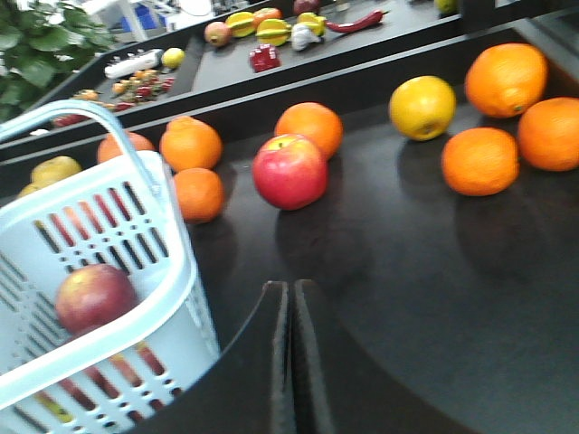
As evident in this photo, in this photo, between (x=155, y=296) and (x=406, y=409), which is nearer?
(x=406, y=409)

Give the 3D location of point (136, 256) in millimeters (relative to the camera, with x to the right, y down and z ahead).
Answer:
(-185, 63, 549)

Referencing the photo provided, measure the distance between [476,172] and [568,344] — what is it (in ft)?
0.61

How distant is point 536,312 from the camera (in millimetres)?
364

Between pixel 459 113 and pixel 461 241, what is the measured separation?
10.91 inches

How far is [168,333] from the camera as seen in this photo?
11.65 inches

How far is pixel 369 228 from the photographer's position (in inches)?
20.19

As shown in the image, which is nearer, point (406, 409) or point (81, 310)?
point (406, 409)

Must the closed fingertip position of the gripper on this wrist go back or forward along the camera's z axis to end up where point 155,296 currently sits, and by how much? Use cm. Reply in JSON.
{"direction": "forward", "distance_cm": 16.1}

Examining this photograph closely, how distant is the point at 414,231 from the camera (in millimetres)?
485

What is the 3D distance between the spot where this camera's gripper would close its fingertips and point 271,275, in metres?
0.38

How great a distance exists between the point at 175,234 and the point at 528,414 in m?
0.27

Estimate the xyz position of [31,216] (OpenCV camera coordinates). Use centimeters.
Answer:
(-26.9, 1.2, 47.5)

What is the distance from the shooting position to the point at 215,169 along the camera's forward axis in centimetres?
76.0

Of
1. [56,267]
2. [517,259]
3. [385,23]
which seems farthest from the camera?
[385,23]

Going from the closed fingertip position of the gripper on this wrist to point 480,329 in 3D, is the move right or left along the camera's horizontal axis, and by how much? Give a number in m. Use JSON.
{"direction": "right", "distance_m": 0.156}

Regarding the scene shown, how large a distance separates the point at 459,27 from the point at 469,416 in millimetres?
674

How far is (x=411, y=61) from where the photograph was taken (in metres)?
0.72

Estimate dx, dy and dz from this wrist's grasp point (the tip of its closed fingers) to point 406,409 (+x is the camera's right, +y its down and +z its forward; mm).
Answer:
(17, -1, -56)

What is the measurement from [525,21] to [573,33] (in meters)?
0.09

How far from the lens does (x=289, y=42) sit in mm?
1236

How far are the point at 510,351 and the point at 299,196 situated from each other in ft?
0.94

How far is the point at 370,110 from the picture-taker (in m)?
0.76

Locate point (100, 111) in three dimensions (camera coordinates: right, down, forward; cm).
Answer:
(-14.9, -7.4, 35.8)

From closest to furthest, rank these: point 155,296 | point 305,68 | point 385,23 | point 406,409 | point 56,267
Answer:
point 406,409 → point 155,296 → point 56,267 → point 305,68 → point 385,23

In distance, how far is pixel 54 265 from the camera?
0.50 metres

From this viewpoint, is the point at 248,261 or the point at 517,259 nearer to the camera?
the point at 517,259
